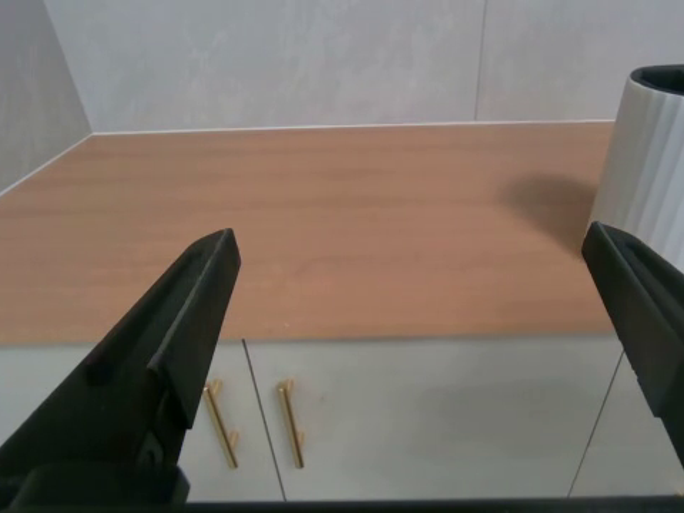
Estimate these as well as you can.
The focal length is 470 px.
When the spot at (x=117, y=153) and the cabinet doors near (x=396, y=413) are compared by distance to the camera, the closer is the cabinet doors near (x=396, y=413).
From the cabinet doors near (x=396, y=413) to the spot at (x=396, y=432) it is 0.038 m.
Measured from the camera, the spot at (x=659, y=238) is 0.418 m away.
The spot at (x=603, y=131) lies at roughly 0.873 m from the camera.
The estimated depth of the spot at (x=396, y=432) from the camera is 0.559 m.
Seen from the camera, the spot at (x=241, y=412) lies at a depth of 0.540 m.
